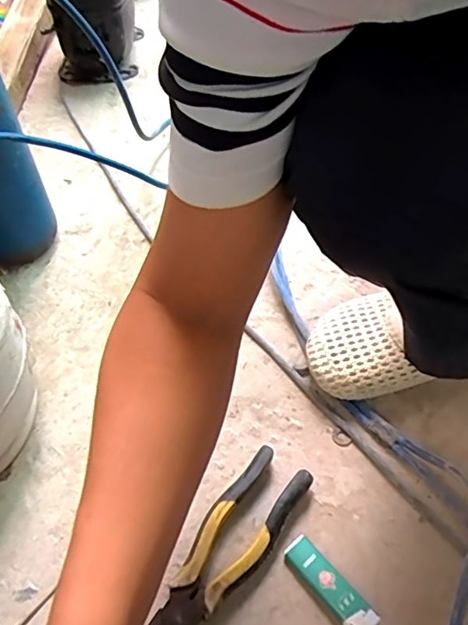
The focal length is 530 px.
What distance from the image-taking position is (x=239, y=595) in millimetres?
432

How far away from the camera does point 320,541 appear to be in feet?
1.50

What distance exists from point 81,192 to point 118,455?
0.55 meters

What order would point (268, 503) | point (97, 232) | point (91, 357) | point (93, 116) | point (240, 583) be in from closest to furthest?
1. point (240, 583)
2. point (268, 503)
3. point (91, 357)
4. point (97, 232)
5. point (93, 116)

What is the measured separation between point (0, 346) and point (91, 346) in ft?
0.55

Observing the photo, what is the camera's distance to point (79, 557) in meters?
0.28

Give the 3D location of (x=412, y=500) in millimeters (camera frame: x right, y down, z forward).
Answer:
(154, 163, 481)

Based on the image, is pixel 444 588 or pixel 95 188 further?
pixel 95 188

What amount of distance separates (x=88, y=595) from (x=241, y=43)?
26.7cm

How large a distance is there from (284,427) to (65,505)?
0.21 metres

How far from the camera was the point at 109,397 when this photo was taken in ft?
1.03

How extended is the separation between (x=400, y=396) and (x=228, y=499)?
202mm

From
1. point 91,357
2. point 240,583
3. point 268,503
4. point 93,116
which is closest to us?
point 240,583

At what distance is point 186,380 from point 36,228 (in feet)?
1.36

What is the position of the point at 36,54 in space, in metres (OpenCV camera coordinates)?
(-0.367, -0.478, 0.948)

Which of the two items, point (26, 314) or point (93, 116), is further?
point (93, 116)

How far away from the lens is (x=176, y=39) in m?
0.22

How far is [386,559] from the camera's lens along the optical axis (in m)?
0.45

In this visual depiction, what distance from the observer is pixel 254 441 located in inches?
20.17

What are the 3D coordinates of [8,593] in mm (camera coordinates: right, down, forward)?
(-181, 225, 426)

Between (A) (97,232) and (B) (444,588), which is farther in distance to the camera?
(A) (97,232)

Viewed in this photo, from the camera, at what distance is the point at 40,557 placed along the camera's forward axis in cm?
44.4

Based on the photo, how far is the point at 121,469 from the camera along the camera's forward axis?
0.30 metres
